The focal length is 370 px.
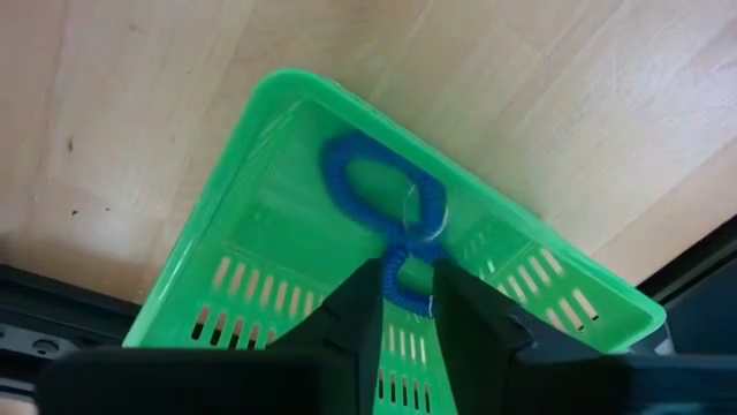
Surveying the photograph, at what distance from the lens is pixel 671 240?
19.0 centimetres

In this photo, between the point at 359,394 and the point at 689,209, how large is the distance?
0.648ft

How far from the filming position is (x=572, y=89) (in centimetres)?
14.0

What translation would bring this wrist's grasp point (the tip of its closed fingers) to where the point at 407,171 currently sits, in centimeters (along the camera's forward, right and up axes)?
(3.9, 0.4, 3.5)

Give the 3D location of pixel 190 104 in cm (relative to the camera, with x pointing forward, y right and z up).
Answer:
(13.3, -6.5, 3.8)

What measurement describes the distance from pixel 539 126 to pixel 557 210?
0.046m

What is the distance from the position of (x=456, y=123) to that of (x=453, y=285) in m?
0.080

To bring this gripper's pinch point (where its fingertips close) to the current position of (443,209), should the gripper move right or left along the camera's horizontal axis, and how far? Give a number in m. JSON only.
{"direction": "right", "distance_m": 0.020}

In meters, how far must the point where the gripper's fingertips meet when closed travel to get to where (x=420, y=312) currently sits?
0.086

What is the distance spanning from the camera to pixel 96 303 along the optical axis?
0.580ft

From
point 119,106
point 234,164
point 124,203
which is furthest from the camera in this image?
point 124,203

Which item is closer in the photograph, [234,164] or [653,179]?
[234,164]

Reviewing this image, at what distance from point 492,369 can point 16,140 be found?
0.176 metres

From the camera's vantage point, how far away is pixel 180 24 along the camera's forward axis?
0.119 metres

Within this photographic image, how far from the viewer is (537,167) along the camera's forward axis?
15.9 cm

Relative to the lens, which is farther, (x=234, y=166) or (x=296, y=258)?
(x=296, y=258)

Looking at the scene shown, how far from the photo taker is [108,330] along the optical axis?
173 mm

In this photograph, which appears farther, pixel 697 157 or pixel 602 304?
pixel 697 157

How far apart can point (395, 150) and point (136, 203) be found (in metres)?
0.125

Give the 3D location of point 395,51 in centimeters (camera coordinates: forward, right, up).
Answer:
(12.8, 0.8, 5.5)

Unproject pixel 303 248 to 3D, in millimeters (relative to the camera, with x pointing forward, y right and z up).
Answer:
(170, -31, -17)

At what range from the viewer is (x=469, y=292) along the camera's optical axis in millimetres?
81

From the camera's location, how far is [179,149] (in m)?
0.142

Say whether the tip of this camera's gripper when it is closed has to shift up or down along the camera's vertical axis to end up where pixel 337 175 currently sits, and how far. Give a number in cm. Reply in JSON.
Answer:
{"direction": "up", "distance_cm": 3.3}

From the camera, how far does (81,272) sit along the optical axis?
0.173 metres

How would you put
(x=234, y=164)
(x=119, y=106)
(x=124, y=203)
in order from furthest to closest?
(x=124, y=203) > (x=119, y=106) > (x=234, y=164)

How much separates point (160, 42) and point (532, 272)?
0.174 m
